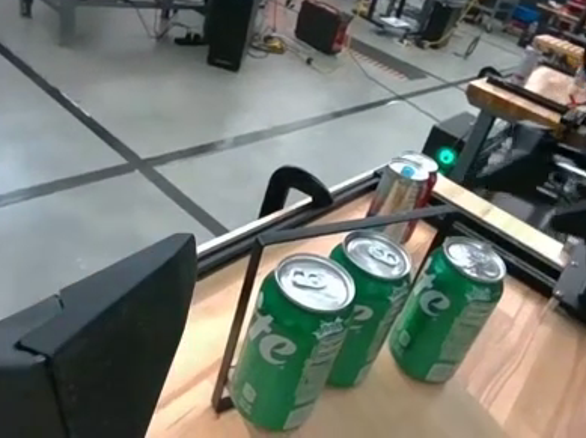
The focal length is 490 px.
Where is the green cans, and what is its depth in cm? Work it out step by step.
Location: (335, 310)
Edges: (247, 326), (332, 365)
Size in the image = √((332 − 247)² + (365 − 326)²) = 94 px
Real size ≈ 6.2 cm
Depth = focal length × real size ÷ size in the image = 490 × 6.2 ÷ 94 = 32.3 cm
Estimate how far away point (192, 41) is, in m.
3.925
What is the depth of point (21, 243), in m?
1.646
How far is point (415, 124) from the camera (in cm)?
372.2
